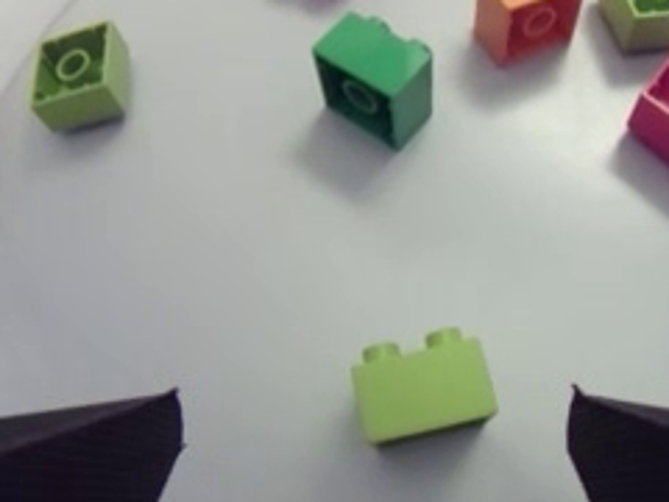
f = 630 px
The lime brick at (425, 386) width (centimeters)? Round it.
2 cm
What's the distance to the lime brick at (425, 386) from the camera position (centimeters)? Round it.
14 cm
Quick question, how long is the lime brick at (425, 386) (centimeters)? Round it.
3 cm
